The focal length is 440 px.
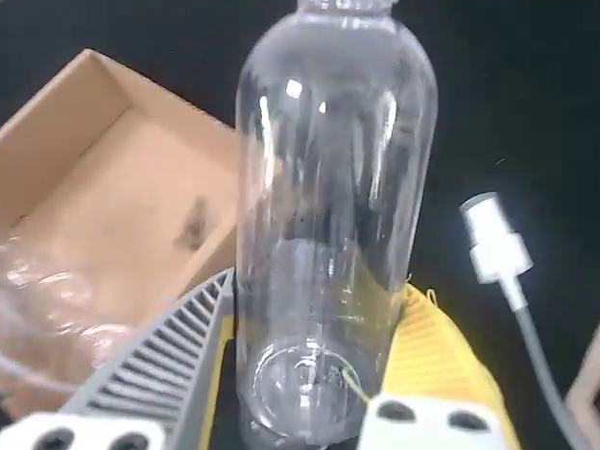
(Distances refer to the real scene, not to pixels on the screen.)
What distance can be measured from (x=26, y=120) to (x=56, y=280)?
0.399 feet

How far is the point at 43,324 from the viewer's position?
0.272 metres

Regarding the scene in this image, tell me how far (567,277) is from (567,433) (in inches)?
2.99

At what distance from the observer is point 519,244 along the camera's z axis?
0.802 ft

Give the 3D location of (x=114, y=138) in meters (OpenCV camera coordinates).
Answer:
(-0.141, -0.066, 0.328)

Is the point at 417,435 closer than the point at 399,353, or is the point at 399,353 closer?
the point at 417,435

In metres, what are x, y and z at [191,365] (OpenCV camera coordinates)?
(-0.023, 0.030, 0.092)

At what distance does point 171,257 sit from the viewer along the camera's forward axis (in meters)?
0.273

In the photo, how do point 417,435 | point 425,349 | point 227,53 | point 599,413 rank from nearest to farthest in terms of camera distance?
point 417,435 < point 425,349 < point 599,413 < point 227,53

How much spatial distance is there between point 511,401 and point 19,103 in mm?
422

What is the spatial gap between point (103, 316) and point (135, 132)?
0.140m

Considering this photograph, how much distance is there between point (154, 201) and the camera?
29.4 centimetres

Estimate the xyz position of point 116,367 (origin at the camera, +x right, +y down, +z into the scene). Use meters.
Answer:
(-0.037, 0.029, 0.088)

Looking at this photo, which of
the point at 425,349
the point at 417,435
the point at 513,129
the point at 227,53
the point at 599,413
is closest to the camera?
the point at 417,435

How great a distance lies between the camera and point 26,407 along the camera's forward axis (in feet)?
0.814

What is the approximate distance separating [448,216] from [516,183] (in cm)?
4.5

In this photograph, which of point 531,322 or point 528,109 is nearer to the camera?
point 531,322

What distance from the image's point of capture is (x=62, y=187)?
319 mm

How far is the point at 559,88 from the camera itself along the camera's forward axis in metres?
0.283

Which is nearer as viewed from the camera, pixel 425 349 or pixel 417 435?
pixel 417 435

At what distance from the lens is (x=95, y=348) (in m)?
0.260

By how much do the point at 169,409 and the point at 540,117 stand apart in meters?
0.281

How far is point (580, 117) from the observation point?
0.892ft
